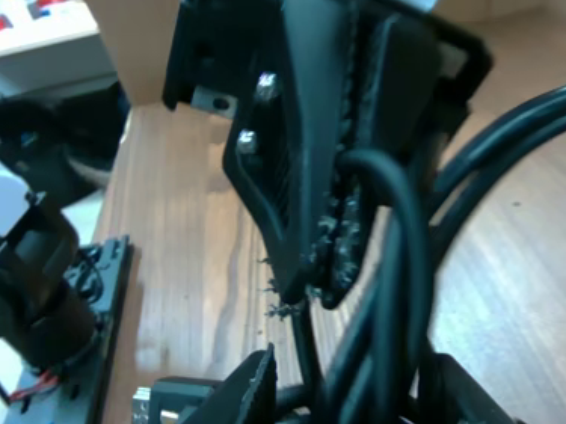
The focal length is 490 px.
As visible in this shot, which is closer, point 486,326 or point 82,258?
point 486,326

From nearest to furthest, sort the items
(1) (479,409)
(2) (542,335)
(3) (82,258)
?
(1) (479,409) → (2) (542,335) → (3) (82,258)

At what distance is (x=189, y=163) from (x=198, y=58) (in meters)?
0.56

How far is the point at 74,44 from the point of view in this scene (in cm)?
204.5

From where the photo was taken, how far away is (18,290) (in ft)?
1.23

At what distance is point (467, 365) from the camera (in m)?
0.37

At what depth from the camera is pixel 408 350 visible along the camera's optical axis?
0.09 m

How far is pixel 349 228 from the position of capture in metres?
0.11

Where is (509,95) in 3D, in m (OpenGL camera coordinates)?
(0.313, 0.161, -0.635)

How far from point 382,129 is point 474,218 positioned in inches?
15.89

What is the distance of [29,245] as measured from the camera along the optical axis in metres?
0.39

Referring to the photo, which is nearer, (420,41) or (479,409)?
(479,409)

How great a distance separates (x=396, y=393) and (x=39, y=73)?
2355 mm

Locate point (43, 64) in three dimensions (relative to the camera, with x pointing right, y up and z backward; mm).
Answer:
(-957, 601, -2109)

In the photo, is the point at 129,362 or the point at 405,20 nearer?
the point at 405,20

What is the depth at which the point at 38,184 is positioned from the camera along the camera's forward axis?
82.09 inches

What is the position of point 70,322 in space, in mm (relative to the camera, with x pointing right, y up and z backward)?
(-172, -90, -433)

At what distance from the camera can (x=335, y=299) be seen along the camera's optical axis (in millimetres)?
106

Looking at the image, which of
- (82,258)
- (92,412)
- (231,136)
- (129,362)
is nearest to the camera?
(231,136)

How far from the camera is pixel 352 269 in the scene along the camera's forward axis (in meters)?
0.10

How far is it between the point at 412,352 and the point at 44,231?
0.37 metres

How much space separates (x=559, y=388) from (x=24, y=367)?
0.43 meters

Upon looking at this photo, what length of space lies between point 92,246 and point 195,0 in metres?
0.48
